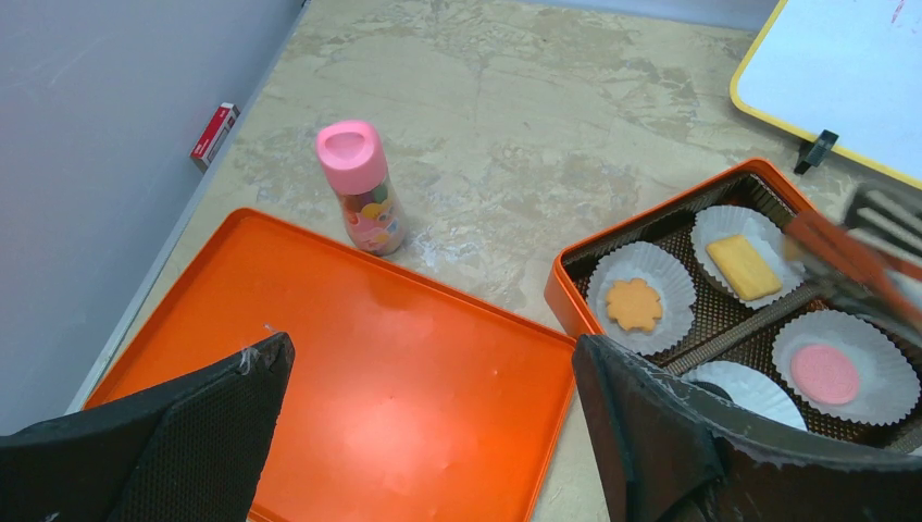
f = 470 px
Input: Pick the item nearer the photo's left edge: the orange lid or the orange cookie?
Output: The orange lid
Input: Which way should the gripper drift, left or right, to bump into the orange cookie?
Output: Right
